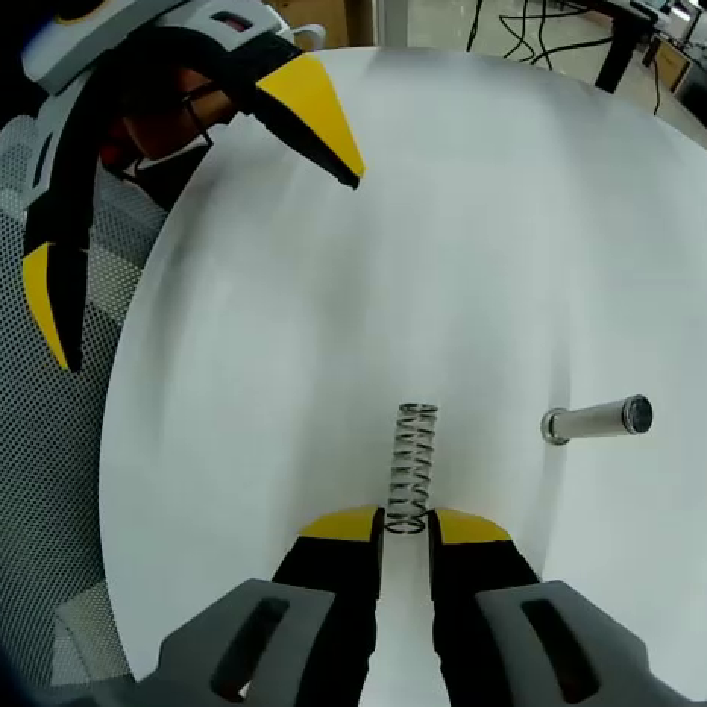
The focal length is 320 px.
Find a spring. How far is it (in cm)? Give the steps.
Location: (414, 417)
Endpoints: (392, 466), (430, 470)
Apparent size = √((430 − 392)² + (470 − 466)²) = 38 px
True size ≈ 1.5 cm
Depth = focal length × true size / apparent size = 320 × 1.5 / 38 = 12.6 cm
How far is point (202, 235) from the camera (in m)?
0.154
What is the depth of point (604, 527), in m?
0.117
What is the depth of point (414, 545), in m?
0.118
